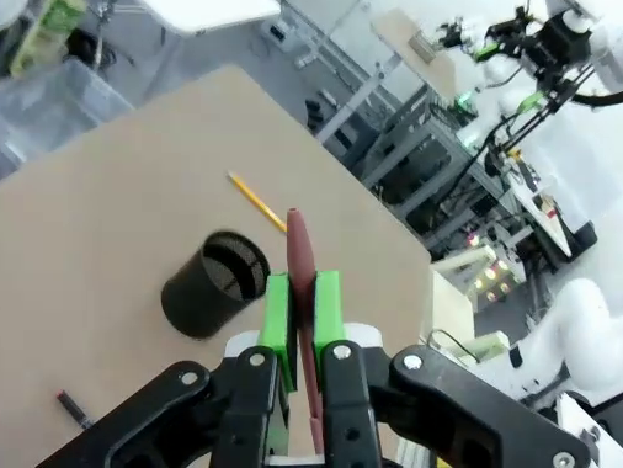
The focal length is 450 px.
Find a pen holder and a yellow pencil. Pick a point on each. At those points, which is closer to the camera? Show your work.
Pen holder: at (204, 313), depth ≈ 44.2 cm
Yellow pencil: at (238, 181), depth ≈ 68.2 cm
Comparison: 44.2 < 68.2
Closer to the camera: pen holder
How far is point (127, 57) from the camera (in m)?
2.172
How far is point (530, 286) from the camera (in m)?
3.987
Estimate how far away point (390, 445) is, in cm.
54.3
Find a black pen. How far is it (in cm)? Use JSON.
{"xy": [62, 397], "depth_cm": 32.8}
